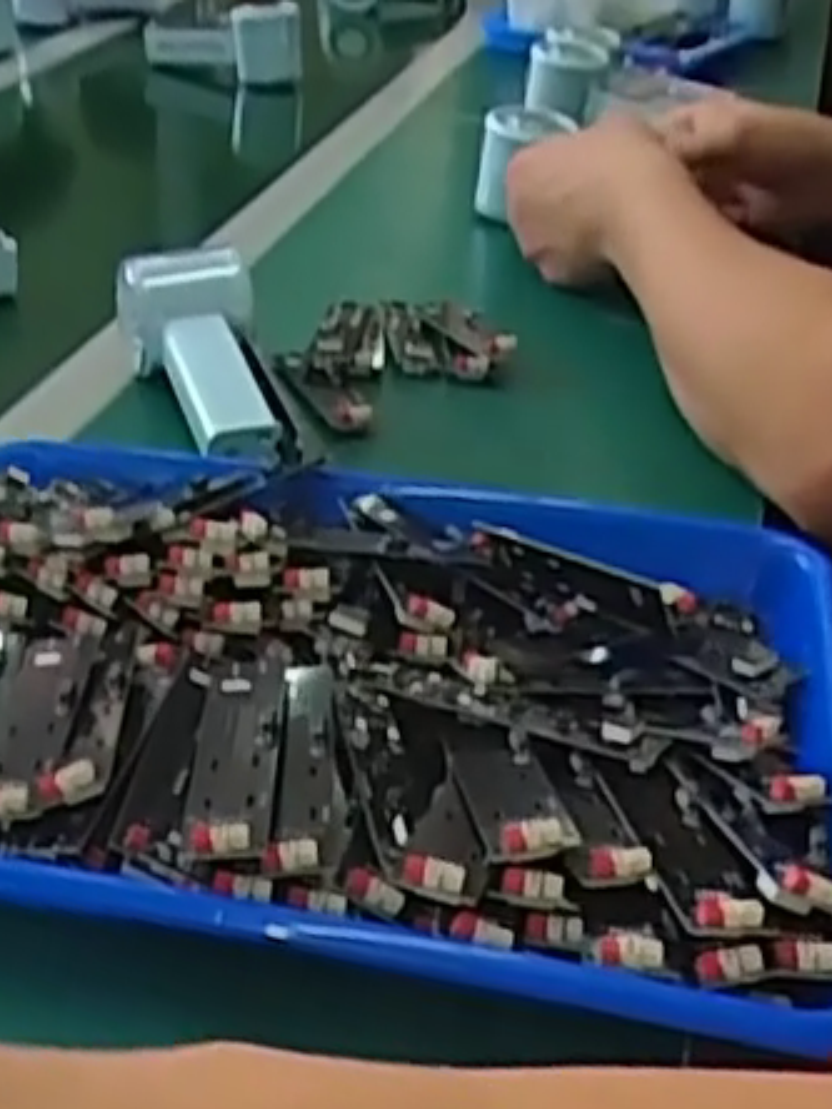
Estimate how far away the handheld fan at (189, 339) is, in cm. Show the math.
Edge pixels: (173, 251), (217, 454)
Real size ~ 9.6 cm
Size in pixels = sqrt((217 - 173)**2 + (454 - 251)**2) = 208 px
Focal length ~ 1500 px
Depth = focal length * real size / size in pixels = 1500 * 9.6 / 208 = 69.2 cm
